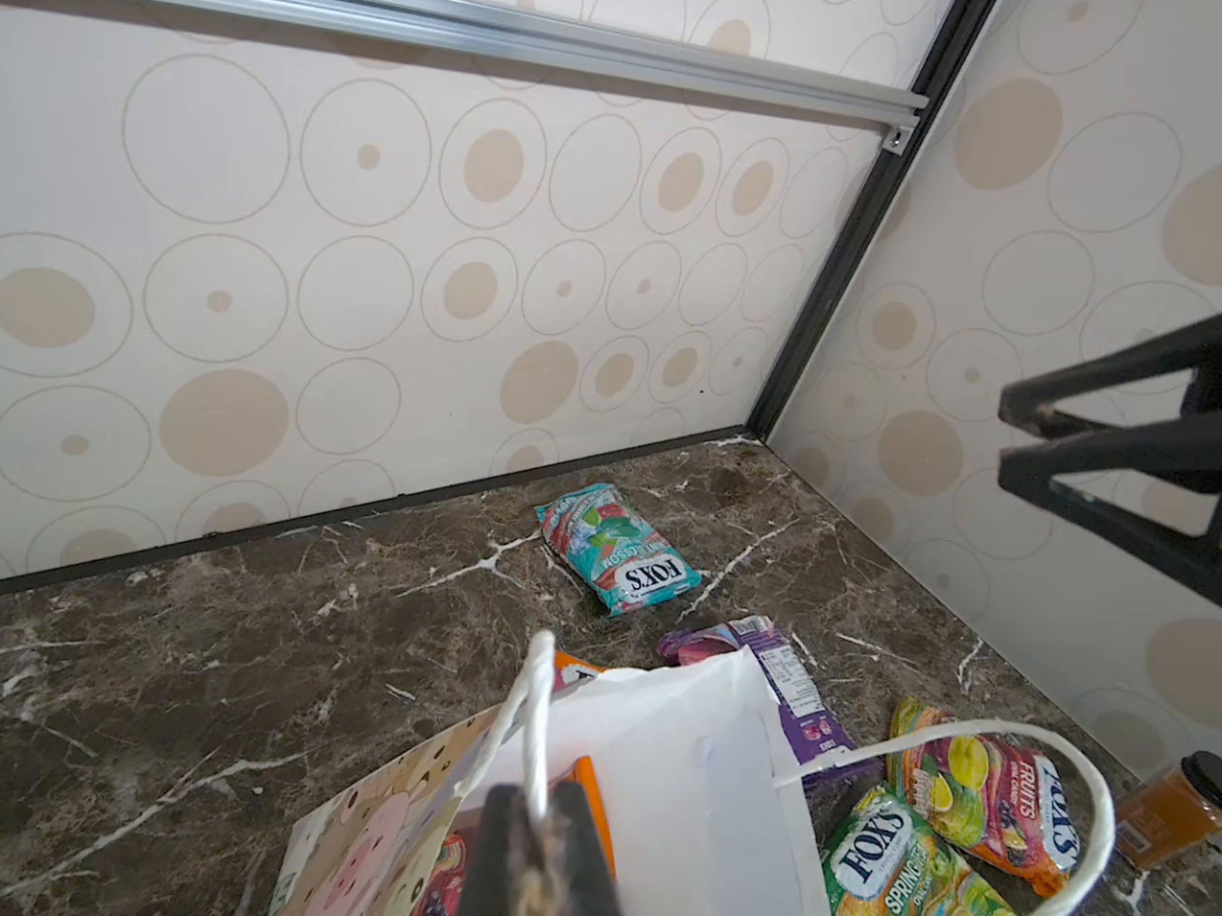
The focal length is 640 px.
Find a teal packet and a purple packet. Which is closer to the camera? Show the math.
Teal packet: pixel (608, 544), depth ~ 65.0 cm
Purple packet: pixel (812, 728), depth ~ 55.5 cm
Compare the depths: 55.5 < 65.0
Answer: purple packet
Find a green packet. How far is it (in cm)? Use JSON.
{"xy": [908, 900], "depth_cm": 45.2}
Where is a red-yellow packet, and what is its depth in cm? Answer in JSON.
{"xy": [978, 784], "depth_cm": 53.5}
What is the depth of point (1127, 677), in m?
0.686
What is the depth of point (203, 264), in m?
0.485
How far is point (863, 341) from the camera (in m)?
0.877
